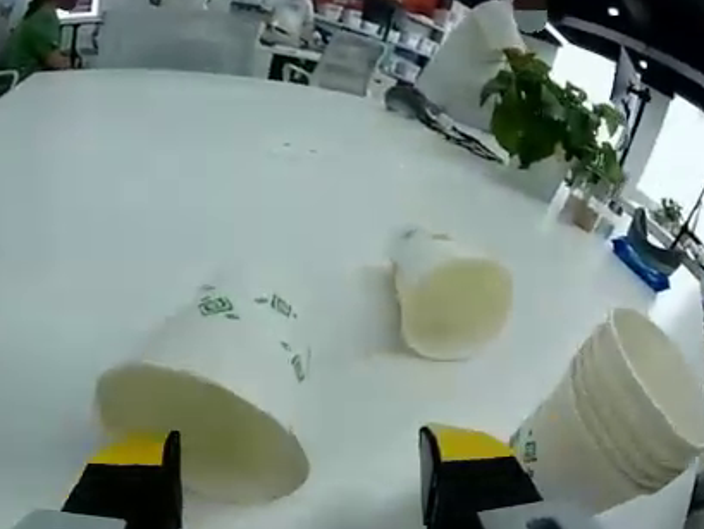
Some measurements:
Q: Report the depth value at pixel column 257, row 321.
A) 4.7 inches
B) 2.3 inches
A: A)
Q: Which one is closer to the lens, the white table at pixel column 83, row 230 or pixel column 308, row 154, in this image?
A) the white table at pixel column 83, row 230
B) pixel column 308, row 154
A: A)
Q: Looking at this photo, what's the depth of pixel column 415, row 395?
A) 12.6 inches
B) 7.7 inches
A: B)
